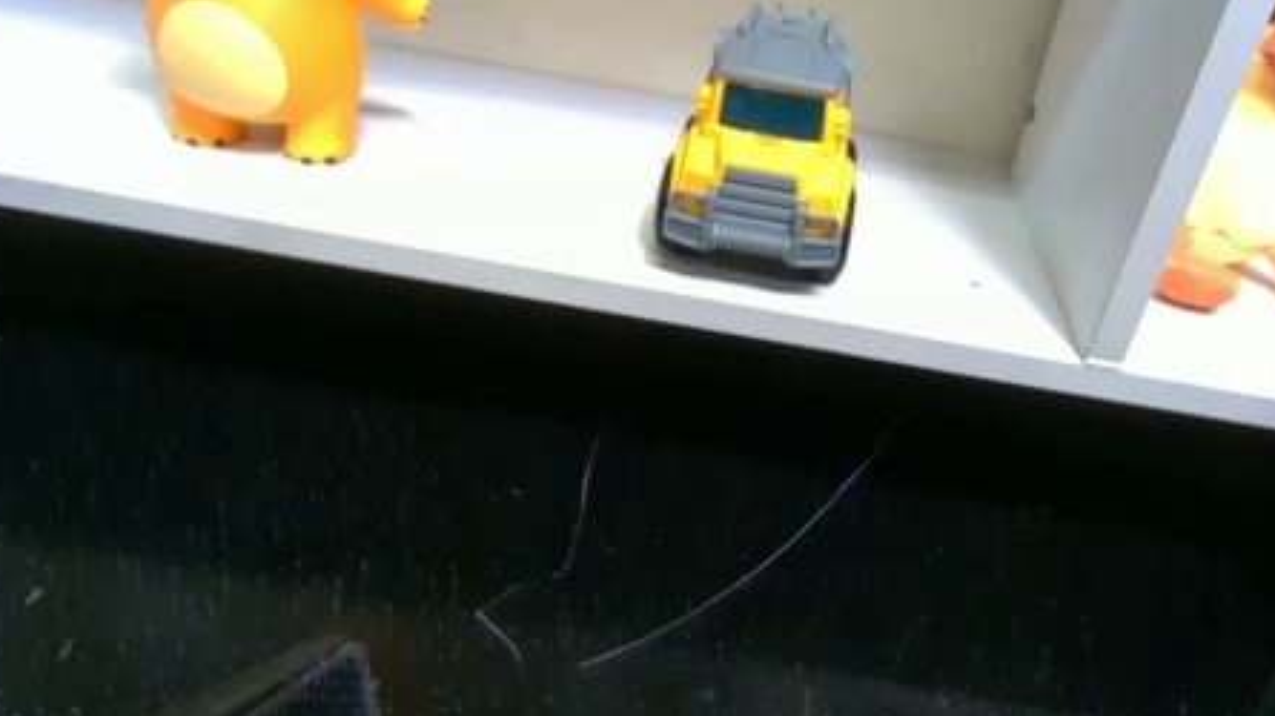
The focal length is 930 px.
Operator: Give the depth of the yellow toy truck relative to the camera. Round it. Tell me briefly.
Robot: Approximately 11 in.
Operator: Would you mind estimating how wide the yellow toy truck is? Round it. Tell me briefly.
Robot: Probably around 2 in.
